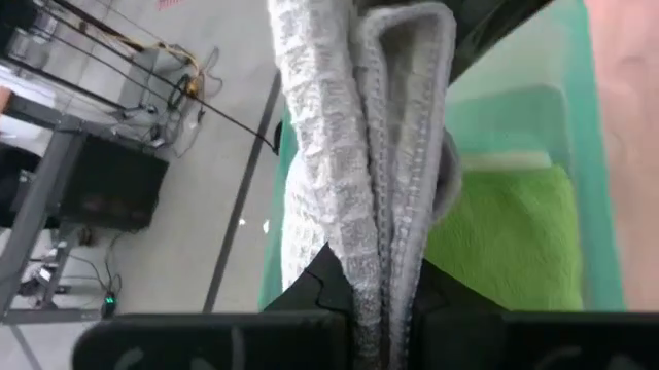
**Question:** Estimate depth: the point at (592, 275). Answer in millimeters. Just the number.
**Answer:** 136

**Question:** How far off is the point at (126, 130) from whoever took this picture, in millimeters? Just the number.
**Answer:** 2470

**Question:** how about the green towel at (505, 242), is it farther than 100 mm from the camera
Return a boolean.
**Answer:** True

**Question:** what is distance of the point at (276, 255) to the camera
Answer in millimeters. Just the number.
**Answer:** 225

**Question:** Please tell me whether the point at (94, 47) or the point at (60, 270) is farther from the camera.
**Answer:** point at (94, 47)

**Question:** Looking at this photo, what's the depth of the point at (360, 149), in millimeters? Just the number.
**Answer:** 74

